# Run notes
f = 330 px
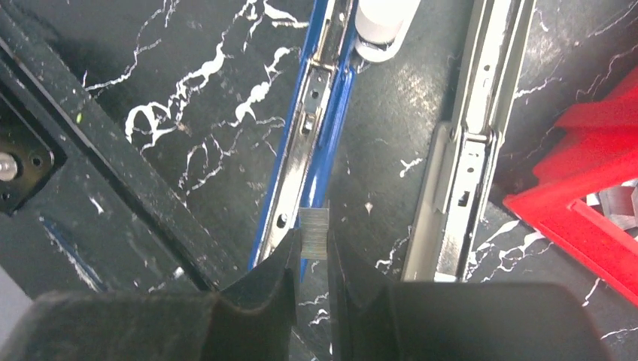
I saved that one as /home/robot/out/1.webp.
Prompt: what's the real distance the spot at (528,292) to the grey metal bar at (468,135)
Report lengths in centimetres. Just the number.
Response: 13.7

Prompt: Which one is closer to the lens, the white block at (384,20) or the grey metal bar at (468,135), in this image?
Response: white block

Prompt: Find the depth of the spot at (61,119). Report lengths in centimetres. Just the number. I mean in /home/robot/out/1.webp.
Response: 23.5

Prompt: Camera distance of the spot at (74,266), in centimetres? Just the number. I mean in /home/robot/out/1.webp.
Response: 24.2

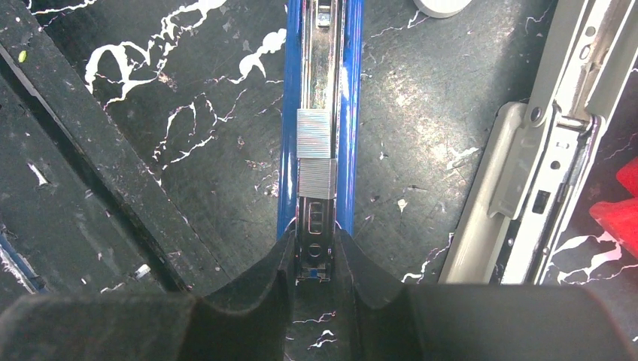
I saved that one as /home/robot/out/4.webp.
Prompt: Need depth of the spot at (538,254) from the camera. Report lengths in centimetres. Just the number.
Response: 13.1

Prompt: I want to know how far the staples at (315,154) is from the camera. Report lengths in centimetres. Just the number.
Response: 12.8

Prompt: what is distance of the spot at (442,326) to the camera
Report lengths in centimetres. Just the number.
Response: 3.3

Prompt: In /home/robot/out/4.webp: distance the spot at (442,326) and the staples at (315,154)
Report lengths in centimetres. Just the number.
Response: 10.0

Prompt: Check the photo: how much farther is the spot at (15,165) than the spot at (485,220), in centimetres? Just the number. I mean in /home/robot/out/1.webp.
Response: 3.9

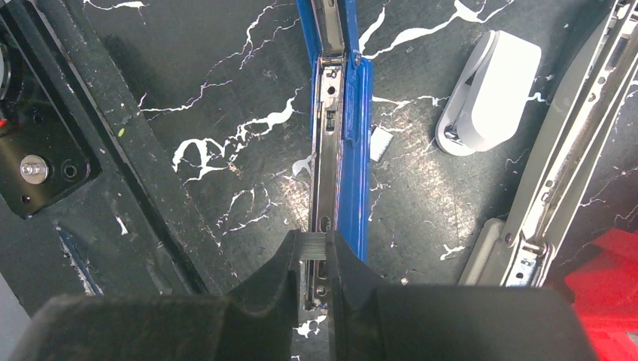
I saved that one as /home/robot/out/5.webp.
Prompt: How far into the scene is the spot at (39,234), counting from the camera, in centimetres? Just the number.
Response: 22.9

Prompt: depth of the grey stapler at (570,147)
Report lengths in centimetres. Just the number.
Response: 17.2

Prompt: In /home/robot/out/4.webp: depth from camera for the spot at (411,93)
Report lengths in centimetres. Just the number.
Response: 14.9

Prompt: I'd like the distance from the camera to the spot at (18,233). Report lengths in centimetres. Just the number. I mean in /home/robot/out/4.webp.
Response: 18.3

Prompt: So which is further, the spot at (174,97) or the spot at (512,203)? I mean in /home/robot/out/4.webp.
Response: spot at (174,97)

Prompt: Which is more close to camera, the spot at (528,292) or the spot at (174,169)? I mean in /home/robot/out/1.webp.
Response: spot at (528,292)

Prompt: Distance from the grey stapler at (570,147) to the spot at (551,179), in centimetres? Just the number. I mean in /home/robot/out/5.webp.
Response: 1.9

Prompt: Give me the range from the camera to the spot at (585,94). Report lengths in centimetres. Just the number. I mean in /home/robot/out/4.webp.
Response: 12.4

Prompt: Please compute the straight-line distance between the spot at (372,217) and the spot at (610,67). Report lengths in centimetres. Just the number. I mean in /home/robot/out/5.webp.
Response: 14.4

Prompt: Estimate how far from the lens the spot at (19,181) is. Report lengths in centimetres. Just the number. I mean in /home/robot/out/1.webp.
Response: 23.5

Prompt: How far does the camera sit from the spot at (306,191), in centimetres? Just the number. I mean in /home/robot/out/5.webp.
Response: 20.7

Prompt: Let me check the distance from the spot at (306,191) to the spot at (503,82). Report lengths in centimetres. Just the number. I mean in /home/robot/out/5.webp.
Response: 12.1

